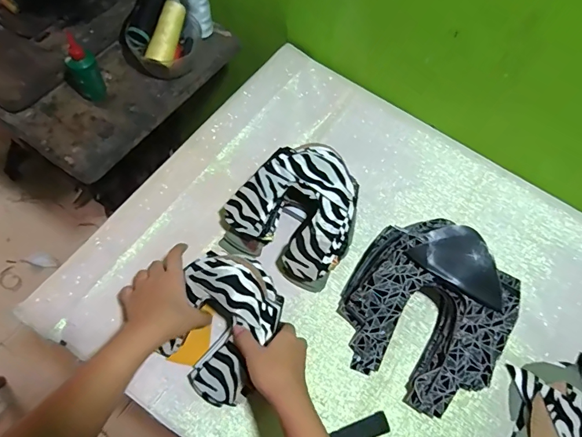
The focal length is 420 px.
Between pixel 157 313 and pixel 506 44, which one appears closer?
pixel 157 313

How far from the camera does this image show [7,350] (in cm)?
121.9

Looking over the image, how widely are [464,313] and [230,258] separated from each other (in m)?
0.300

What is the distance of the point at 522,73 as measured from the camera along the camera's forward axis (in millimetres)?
550

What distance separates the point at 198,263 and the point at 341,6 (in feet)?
1.458

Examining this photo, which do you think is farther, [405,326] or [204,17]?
[204,17]

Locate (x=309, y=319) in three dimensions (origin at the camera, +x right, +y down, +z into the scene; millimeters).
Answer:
(25, 138, 574)

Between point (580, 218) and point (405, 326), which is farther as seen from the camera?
point (580, 218)

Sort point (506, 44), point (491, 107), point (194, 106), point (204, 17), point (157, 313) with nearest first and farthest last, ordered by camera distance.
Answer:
point (157, 313) < point (506, 44) < point (491, 107) < point (204, 17) < point (194, 106)

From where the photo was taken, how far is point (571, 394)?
53.3 cm

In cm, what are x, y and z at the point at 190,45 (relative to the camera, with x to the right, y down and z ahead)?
(-17.6, -30.3, 73.3)

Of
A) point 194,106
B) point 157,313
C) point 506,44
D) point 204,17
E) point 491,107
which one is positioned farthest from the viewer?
point 194,106

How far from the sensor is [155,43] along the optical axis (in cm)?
68.3

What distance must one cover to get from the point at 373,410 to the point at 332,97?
0.499 metres

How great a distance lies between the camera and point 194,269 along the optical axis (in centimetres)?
52.0

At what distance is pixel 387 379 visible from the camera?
1.787 feet

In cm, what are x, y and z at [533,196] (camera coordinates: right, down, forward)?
(39.0, -3.5, 67.4)

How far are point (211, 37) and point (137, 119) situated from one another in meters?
0.204

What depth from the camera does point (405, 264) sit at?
0.528 metres

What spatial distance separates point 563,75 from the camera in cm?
52.3

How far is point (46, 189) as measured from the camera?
4.577 feet

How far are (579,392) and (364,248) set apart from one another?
12.88 inches

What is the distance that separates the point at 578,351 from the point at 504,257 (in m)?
0.155
